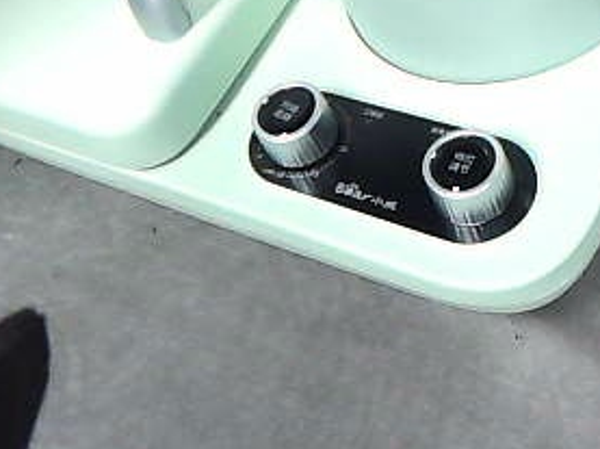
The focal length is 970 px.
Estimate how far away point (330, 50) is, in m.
0.46
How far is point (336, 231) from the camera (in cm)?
39.7
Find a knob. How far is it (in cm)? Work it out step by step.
Pixel: (468, 176)
Endpoints: (448, 133), (492, 221)
Size in pixels = √((492 − 448)² + (221 − 133)²) = 98 px
Actual size ≈ 3.8 cm
Distance = focal length × actual size / size in pixels = 970 × 3.8 / 98 = 37.6 cm
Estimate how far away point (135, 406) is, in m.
0.44
